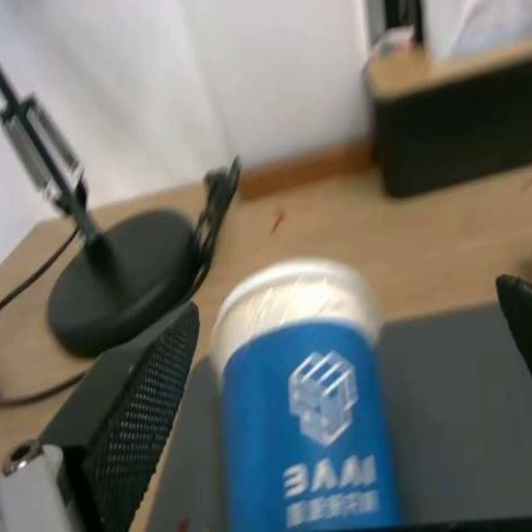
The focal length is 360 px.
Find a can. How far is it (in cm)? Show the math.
Position in the image: (297, 329)
Opposite edges: (221, 404), (380, 389)
Apparent size = √((380 − 221)² + (404 − 389)²) = 160 px
Real size ≈ 7.8 cm
Distance = focal length × real size ÷ apparent size = 360 × 7.8 ÷ 160 = 17.6 cm
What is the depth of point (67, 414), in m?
0.075
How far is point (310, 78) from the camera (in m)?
0.360
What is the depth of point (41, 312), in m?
0.391
